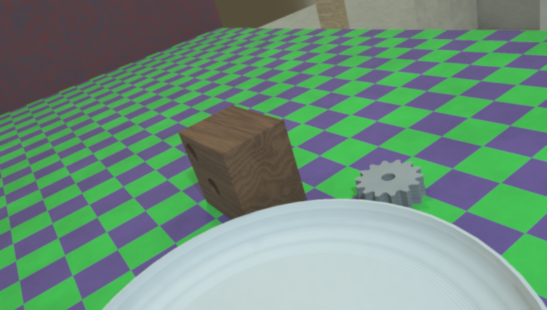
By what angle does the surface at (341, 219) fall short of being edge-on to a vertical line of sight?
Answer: 40 degrees
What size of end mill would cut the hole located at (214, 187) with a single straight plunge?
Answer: 1.6 cm
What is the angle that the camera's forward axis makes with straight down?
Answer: 64 degrees
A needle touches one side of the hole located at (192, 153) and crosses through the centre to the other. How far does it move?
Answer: 1.7 cm
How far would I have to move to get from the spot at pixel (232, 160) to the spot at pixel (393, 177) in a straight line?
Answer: 11.0 cm
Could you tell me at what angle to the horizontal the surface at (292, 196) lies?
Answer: 90 degrees
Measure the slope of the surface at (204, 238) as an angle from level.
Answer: 82 degrees
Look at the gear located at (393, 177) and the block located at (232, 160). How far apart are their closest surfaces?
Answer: 3.9 cm
